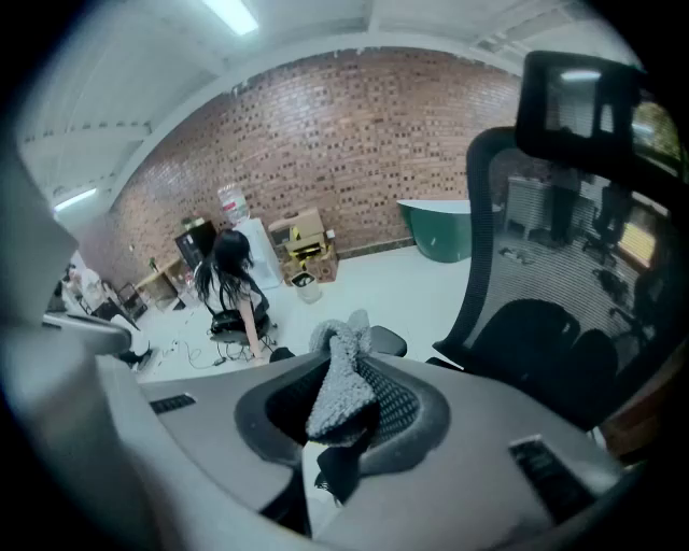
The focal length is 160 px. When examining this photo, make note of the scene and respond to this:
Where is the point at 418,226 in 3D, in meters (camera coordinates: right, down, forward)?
(0.831, -0.522, 1.723)

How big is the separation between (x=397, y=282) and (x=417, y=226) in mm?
690

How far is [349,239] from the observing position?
210.0 centimetres

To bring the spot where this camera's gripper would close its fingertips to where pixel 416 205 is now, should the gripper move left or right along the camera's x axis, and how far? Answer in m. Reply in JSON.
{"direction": "right", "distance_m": 0.805}

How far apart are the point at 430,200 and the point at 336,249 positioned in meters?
1.342

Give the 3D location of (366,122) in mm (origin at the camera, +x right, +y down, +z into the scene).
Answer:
(227, -1580, 1345)

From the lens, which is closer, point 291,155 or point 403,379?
point 403,379

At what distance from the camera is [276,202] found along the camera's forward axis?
5.896 feet

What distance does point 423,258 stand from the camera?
1.895 m

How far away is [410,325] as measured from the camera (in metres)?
1.249

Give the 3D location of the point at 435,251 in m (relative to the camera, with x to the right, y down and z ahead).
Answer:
(1.037, -0.244, 1.721)

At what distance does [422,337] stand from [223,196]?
7.733 ft

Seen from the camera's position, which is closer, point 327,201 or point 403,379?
point 403,379

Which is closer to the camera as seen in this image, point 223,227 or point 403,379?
point 403,379

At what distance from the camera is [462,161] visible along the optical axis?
1495 millimetres

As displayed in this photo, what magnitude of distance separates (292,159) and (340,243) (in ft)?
3.836

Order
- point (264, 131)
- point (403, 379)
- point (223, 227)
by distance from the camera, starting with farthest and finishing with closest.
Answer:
point (223, 227) > point (264, 131) > point (403, 379)

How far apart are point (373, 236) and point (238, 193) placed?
5.585 ft

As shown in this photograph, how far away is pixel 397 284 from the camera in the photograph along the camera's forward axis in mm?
1649

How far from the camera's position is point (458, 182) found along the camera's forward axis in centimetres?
164.4

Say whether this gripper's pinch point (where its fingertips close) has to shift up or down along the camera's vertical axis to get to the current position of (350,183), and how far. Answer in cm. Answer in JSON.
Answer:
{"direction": "up", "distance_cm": 106.9}

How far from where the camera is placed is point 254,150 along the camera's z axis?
4.783 feet

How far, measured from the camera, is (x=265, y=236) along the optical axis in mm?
1902

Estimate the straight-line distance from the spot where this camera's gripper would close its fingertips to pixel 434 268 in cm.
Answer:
191.1

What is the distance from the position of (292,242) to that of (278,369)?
5.638 ft

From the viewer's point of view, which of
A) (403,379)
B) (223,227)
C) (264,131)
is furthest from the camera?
(223,227)

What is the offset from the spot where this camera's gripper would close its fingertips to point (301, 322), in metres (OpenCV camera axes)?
(-0.404, 0.424, 1.390)
